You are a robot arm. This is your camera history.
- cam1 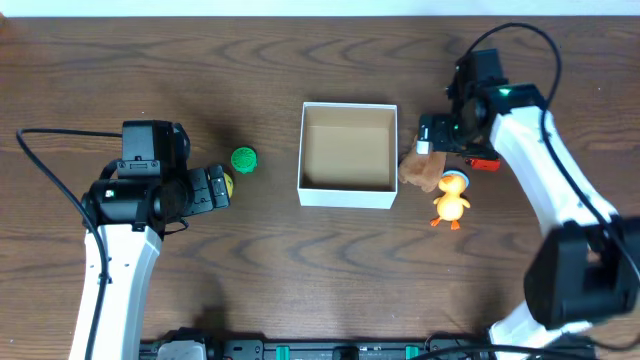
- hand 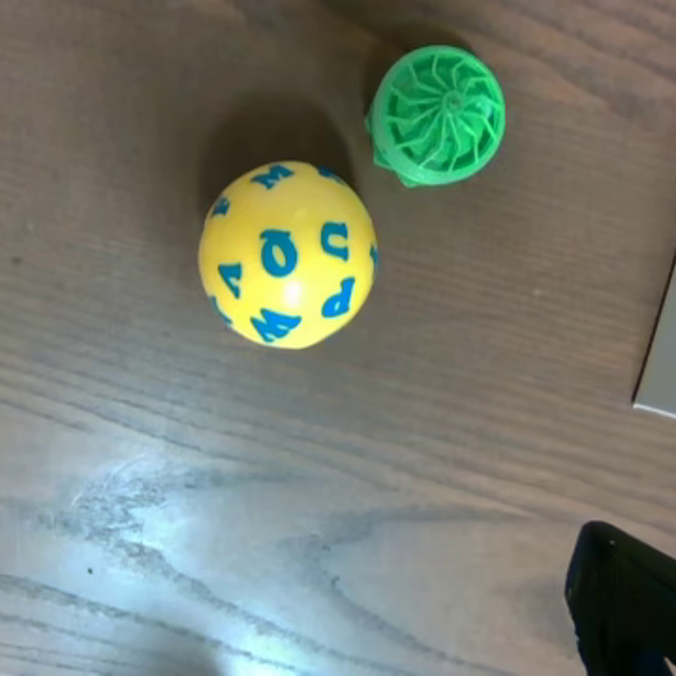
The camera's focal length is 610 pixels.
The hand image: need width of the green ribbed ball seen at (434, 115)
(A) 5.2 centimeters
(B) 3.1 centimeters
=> A
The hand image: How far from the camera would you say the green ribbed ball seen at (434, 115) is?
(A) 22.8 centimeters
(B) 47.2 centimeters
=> A
